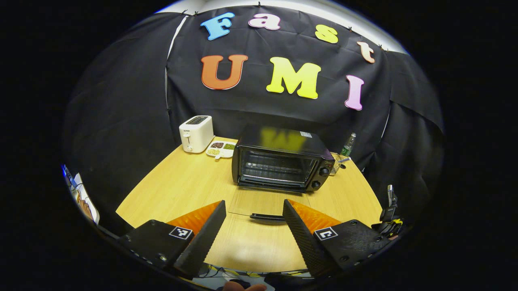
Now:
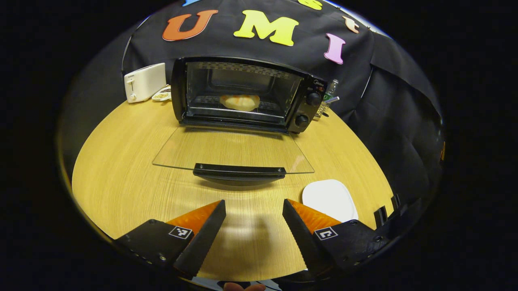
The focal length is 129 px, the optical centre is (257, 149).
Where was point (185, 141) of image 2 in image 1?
[240, 196]
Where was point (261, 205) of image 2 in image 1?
[281, 236]
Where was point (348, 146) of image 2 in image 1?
[354, 196]
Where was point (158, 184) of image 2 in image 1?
[224, 221]
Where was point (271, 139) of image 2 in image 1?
[294, 196]
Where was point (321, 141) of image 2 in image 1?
[331, 195]
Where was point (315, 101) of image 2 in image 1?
[325, 174]
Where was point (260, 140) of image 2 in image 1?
[287, 197]
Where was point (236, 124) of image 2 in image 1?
[273, 187]
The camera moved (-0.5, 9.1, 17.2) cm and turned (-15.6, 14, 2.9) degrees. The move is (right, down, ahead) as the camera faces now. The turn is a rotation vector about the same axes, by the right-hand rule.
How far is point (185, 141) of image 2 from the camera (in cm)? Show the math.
Same point in image 1: (240, 196)
Lens distortion: too large to triangulate
Depth by eye ≈ 23.5 cm
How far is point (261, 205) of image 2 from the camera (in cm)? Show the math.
Same point in image 1: (281, 236)
Lens distortion: too large to triangulate
Depth by eye ≈ 17.7 cm
